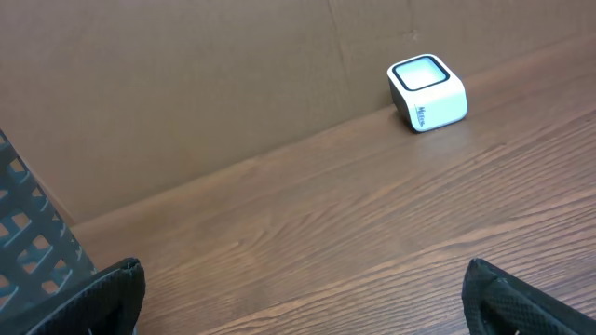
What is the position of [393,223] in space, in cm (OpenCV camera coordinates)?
(10.6, 6.2, 34.3)

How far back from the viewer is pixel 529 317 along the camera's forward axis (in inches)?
2.35

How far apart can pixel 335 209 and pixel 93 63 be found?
49.8cm

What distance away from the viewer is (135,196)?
650mm

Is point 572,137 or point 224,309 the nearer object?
point 224,309

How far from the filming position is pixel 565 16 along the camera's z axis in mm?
596

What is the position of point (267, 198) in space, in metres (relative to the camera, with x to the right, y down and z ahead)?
(-0.051, 0.047, 0.478)

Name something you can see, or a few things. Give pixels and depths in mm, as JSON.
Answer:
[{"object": "brown cardboard wall", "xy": [186, 93], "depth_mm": 573}]

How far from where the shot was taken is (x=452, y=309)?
0.084 metres

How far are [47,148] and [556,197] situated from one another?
809mm

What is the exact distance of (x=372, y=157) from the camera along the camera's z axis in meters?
0.478

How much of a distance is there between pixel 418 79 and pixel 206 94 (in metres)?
0.384

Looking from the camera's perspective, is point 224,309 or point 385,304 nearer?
point 385,304

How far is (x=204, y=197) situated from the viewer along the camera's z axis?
0.555 m

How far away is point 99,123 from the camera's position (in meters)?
0.578

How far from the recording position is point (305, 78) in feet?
1.929

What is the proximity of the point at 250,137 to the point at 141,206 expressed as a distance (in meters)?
0.267

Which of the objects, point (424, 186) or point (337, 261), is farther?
point (424, 186)
